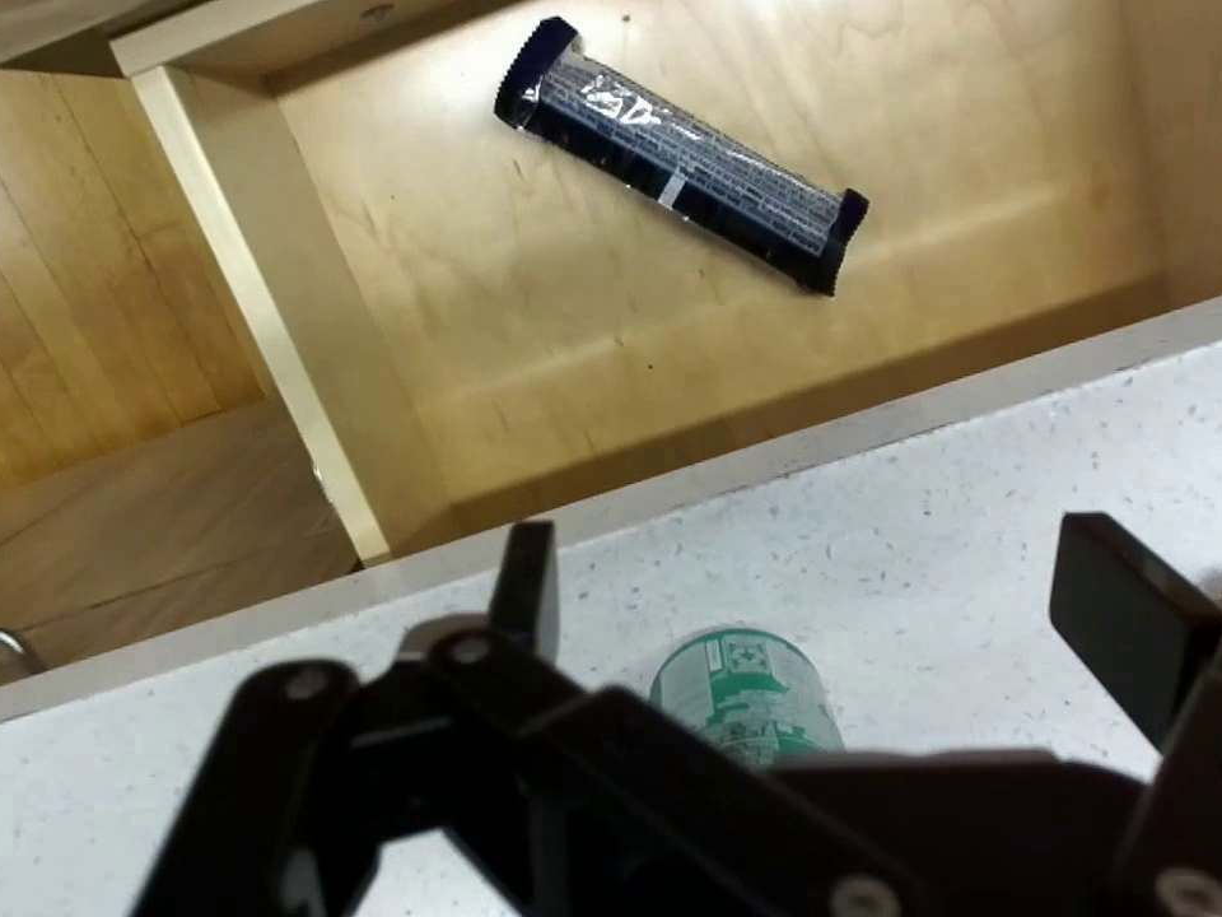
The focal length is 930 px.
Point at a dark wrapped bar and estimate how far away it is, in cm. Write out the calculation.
Pixel: (686, 161)
Edges: (514, 59), (844, 254)
Size in pixels = √((844 − 514)² + (254 − 59)²) = 383 px
Actual size ≈ 15.5 cm
Depth = focal length × actual size ÷ size in pixels = 930 × 15.5 ÷ 383 = 37.6 cm
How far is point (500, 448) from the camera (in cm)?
43.6
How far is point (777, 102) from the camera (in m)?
0.389
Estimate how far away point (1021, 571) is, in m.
0.293
